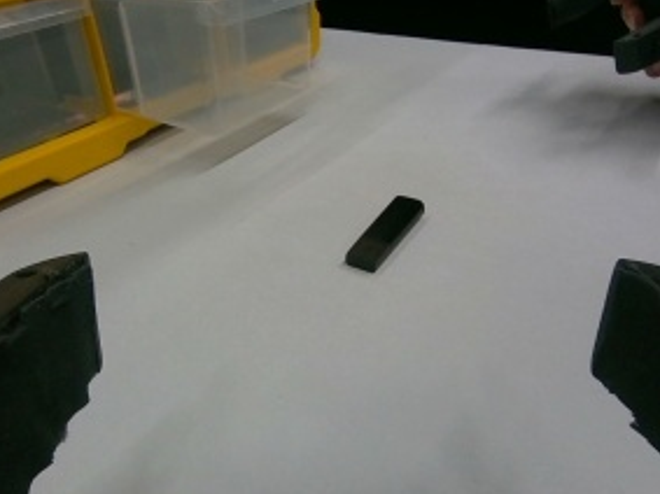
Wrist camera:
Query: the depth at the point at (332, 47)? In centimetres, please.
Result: Roughly 60.1 cm.
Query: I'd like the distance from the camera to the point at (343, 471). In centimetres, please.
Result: About 15.6 cm.
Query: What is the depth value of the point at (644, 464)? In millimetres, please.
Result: That's 161 mm.
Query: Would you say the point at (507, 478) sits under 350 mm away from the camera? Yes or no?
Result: Yes
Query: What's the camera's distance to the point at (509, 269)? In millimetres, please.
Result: Depth: 244 mm.
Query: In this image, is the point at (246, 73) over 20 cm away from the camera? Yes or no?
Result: Yes
